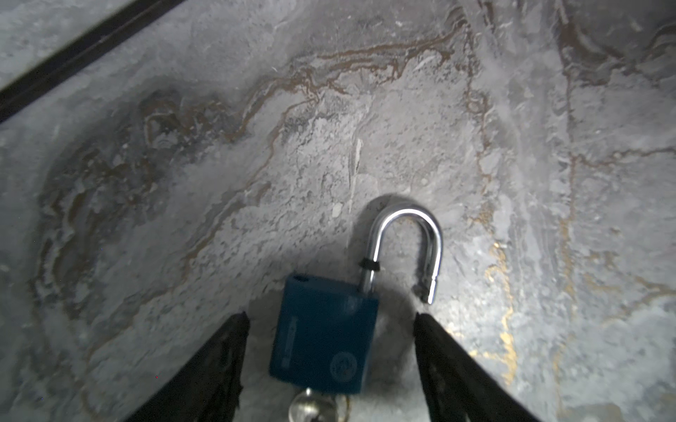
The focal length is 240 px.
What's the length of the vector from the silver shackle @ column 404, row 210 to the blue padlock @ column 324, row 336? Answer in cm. It comes to 5.6 centimeters.
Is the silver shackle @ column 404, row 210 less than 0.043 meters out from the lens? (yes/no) no
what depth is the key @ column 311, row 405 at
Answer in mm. It's 100 millimeters away.
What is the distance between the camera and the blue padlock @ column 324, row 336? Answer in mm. Around 87 millimeters.
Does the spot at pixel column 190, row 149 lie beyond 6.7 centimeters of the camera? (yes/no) yes
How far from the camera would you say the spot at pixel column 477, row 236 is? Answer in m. About 0.101 meters.
